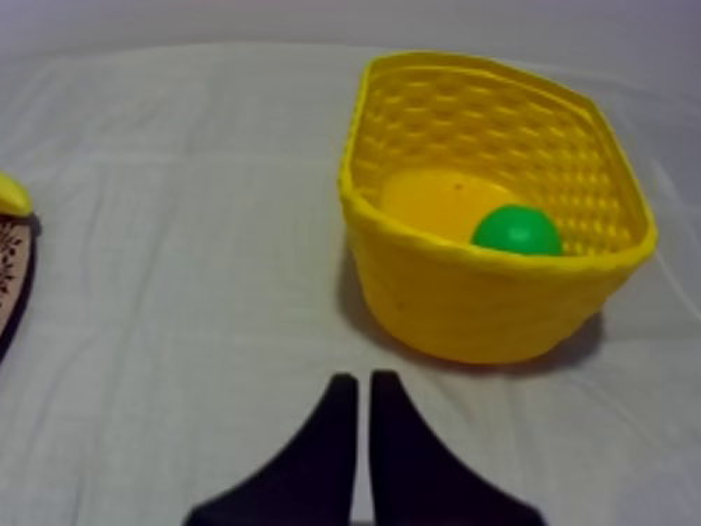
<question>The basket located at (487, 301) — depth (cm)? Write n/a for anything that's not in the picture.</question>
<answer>about 26.0 cm</answer>
